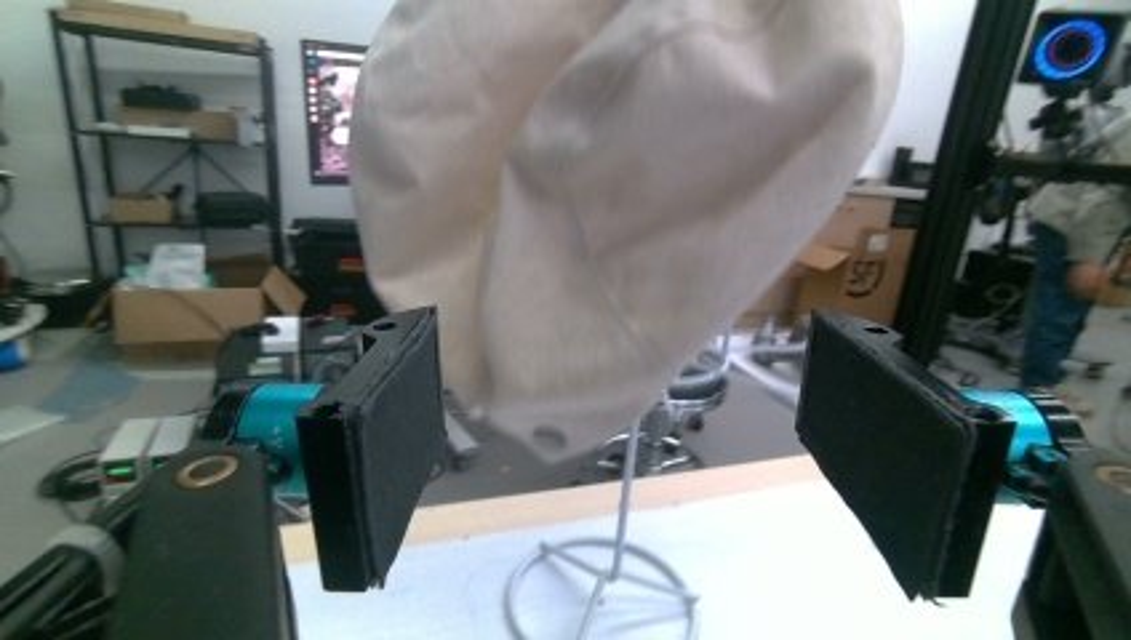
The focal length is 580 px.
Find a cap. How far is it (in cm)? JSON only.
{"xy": [614, 201], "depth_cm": 17.4}
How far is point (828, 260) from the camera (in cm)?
313.2
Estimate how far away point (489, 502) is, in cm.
54.0
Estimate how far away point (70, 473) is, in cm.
152.7
